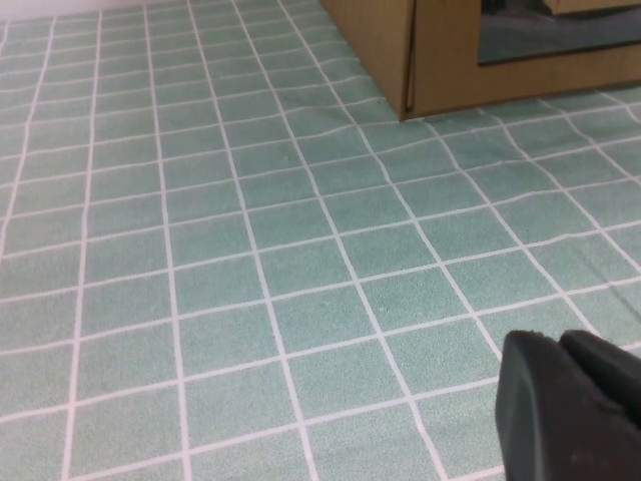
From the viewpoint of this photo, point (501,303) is 11.9in away.
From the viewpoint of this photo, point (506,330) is 11.4in away.
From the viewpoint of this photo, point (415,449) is 9.6in away.
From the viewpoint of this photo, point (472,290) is 12.2in away.
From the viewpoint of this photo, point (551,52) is 17.1in away.
